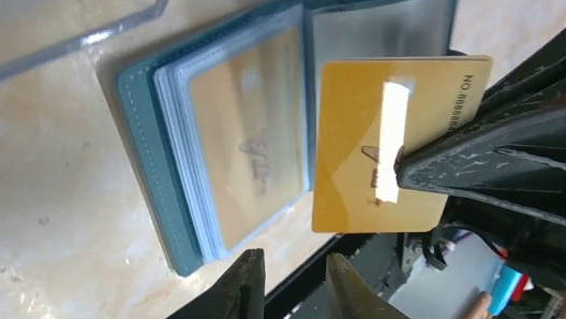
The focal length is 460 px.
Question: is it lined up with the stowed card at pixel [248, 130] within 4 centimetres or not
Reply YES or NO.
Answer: YES

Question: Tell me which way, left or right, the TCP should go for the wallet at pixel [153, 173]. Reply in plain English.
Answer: That's left.

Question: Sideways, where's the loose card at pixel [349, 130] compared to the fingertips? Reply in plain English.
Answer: I'd say 2.0 centimetres to the right.

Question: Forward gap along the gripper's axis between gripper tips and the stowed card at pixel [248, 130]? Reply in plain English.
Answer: Estimated 6.0 centimetres.

